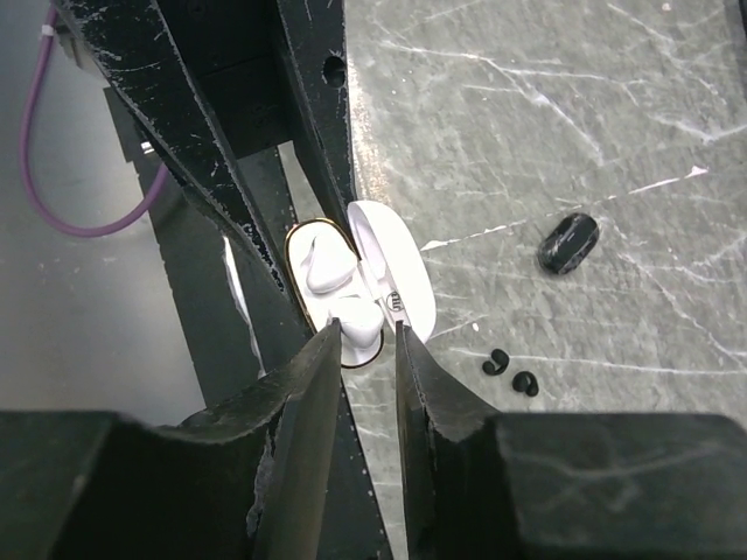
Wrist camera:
<question>How far should you strafe to line up with the hinged lid at (399, 273) (centimeters)? Roughly is fine. Digits only. Count left as positive.</question>
<answer>-1</answer>
<question>Along the gripper's forward direction, how far do the fingertips have left to the hinged lid at (399, 273) (centimeters)? Roughly is fine. Digits only.</question>
<answer>1</answer>
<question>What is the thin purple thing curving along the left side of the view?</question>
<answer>It looks like a purple cable.</answer>
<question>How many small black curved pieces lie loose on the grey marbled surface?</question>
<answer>There are two small black curved pieces.</answer>
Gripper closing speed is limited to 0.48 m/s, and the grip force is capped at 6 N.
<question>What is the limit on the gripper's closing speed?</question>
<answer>0.48 m/s</answer>
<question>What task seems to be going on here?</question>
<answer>Handling an earbud at its open case</answer>
